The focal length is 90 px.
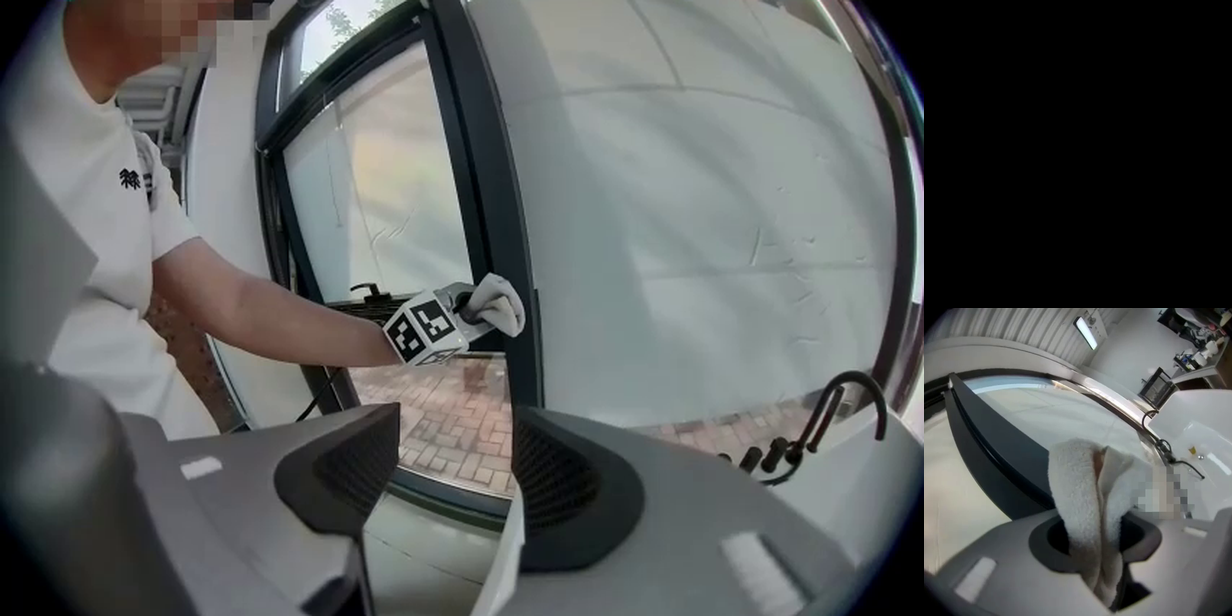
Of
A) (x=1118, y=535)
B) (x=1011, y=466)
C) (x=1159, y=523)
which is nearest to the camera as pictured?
(x=1159, y=523)

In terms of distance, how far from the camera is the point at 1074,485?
7.2 centimetres

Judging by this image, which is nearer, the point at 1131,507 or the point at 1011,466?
the point at 1131,507

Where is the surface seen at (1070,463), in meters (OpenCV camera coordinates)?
(-0.006, 0.001, 0.076)

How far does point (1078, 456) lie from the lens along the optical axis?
7.9cm

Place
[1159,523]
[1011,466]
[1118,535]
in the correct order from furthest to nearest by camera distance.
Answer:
1. [1011,466]
2. [1118,535]
3. [1159,523]

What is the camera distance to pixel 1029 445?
136 millimetres

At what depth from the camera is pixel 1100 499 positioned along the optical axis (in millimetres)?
76

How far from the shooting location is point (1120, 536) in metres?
0.070

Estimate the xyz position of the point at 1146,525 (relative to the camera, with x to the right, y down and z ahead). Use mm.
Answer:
(51, 50, 50)

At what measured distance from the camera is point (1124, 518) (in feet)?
0.218

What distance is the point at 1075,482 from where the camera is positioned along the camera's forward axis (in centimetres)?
7.2

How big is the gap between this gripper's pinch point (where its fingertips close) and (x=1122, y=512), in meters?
0.042

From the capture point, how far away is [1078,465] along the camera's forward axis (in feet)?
0.248

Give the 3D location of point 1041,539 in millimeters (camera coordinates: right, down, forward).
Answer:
(-24, 48, 46)

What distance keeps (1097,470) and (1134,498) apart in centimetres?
4.6

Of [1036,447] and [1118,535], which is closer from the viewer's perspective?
[1118,535]

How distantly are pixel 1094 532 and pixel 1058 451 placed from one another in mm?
77

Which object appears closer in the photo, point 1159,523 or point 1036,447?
point 1159,523

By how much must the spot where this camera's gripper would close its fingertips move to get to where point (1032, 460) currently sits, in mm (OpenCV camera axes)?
(-91, -53, 23)

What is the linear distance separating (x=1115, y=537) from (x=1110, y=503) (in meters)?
0.037

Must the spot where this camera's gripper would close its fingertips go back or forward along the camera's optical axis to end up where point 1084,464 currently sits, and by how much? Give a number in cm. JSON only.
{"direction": "back", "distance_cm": 3.2}

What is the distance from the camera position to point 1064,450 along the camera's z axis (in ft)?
0.264

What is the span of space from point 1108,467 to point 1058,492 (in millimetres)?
52

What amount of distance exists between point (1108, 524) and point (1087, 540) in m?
0.024

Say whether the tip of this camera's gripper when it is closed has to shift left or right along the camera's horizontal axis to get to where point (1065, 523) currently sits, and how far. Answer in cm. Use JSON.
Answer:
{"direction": "left", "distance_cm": 3.4}
